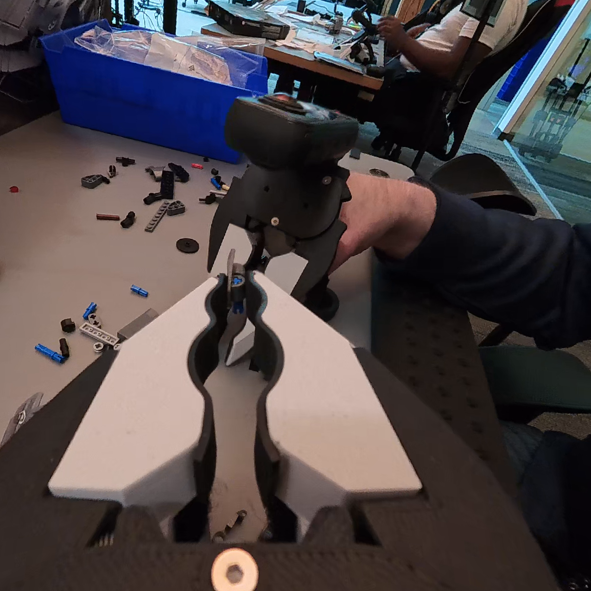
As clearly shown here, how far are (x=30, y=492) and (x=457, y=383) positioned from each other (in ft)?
1.048

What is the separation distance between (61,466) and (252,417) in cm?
21.2

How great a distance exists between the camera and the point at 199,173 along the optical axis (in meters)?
0.511

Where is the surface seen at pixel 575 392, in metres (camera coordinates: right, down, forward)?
(0.343, 0.126, 0.530)

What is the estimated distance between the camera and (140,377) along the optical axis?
80 millimetres

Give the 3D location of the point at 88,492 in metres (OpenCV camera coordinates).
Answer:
(-0.035, 0.033, 0.056)

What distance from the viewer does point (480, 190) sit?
45.9 cm

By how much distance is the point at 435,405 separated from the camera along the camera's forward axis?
29.6cm

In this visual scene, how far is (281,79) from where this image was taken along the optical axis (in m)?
1.642

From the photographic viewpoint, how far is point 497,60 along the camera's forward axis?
1.813m

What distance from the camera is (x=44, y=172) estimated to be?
413 mm

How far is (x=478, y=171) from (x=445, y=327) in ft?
0.728

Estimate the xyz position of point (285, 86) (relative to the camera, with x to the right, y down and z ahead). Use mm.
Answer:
(-68, -888, 1666)

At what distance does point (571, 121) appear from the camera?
156.92 inches

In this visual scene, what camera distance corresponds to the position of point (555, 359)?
22.34 inches
